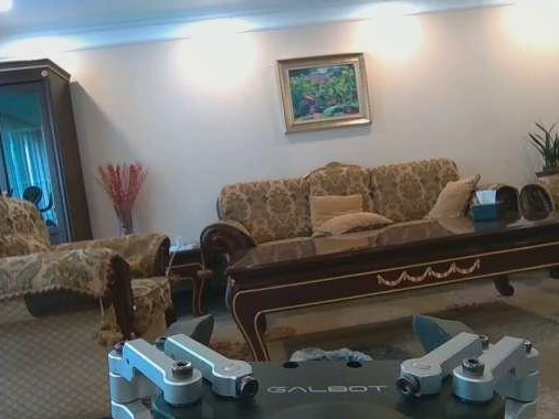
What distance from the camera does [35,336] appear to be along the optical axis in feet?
5.033

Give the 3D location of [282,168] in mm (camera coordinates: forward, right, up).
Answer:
(3924, 27, 369)

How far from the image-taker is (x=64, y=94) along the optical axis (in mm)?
3677

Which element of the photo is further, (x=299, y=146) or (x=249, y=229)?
(x=299, y=146)

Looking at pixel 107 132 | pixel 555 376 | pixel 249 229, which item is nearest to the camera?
pixel 555 376

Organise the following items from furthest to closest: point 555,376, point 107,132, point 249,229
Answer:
point 107,132 → point 249,229 → point 555,376

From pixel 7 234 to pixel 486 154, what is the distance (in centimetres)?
383.6

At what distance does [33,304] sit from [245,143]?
268.7 cm

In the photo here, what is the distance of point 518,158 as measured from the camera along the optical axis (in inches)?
159.74

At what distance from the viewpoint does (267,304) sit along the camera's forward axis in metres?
1.766

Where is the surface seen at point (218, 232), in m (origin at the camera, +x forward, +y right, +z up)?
(2.953, -0.412, -0.155)

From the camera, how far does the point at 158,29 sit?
3.871m

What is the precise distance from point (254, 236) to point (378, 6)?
2.403m

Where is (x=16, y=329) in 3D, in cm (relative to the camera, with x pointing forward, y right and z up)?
(152.4, -92.4, -42.1)

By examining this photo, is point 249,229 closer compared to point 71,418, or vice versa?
point 71,418

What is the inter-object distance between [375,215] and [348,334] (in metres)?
1.065

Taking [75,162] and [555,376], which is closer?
[555,376]

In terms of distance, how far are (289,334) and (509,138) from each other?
3001mm

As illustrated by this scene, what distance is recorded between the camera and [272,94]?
12.887 feet

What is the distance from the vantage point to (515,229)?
1.806 meters

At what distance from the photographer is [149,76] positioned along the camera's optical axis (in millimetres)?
3863

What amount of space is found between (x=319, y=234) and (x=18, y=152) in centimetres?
243.6

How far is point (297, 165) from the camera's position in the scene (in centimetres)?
393.3
